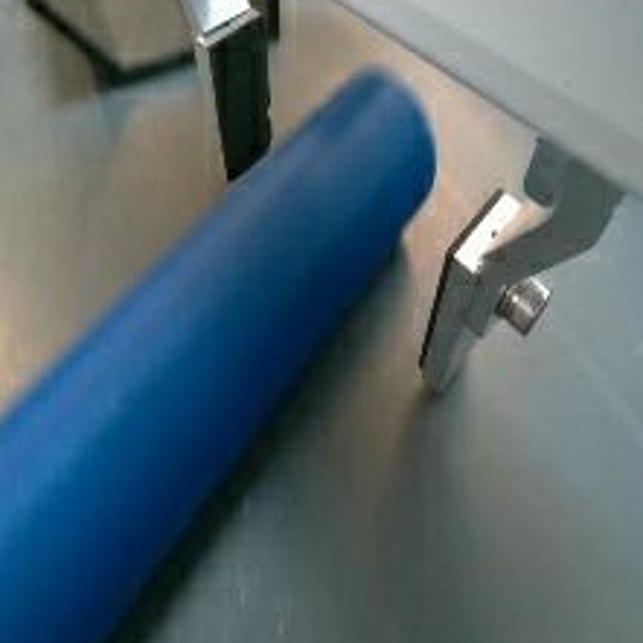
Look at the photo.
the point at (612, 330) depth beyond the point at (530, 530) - 0.031 meters
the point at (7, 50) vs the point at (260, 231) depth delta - 0.111 meters
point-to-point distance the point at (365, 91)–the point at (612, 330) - 0.097 meters
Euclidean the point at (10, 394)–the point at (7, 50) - 0.158 meters
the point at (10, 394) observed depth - 0.129 meters
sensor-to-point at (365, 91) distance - 0.133 meters
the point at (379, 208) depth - 0.125 meters
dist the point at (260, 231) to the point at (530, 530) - 0.088 meters
